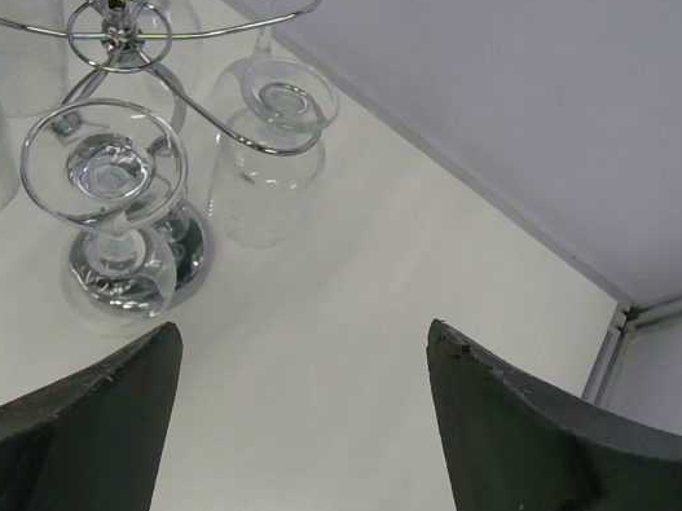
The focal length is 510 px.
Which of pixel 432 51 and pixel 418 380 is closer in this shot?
pixel 418 380

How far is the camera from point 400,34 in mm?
651

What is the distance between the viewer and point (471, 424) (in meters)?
0.108

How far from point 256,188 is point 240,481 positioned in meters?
0.334

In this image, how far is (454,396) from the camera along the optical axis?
12.0 cm

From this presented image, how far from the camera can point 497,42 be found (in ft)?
1.938

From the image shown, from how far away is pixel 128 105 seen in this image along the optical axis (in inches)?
9.12

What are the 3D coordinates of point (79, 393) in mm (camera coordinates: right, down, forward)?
(-47, 25, 88)

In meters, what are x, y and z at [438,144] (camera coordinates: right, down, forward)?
(0.139, -0.160, 0.742)

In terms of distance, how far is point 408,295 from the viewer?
0.637 metres

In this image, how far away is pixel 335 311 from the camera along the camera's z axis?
60.0 cm

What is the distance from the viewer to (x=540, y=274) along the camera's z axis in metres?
0.711

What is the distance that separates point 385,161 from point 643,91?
30.6 centimetres

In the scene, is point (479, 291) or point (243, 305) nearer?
point (243, 305)

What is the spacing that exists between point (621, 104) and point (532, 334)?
0.962 ft

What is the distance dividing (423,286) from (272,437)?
0.264m

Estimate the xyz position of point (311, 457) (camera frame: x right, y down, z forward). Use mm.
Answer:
(-32, 213, 528)

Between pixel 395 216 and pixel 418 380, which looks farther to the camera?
pixel 395 216

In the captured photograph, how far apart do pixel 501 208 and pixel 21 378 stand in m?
0.629

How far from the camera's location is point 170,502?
0.472m

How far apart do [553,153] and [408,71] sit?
0.706 feet

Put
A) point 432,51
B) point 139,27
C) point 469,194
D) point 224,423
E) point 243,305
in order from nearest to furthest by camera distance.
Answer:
point 139,27, point 224,423, point 243,305, point 432,51, point 469,194

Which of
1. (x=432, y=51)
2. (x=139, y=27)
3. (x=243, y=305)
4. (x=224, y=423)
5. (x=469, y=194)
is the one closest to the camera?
(x=139, y=27)
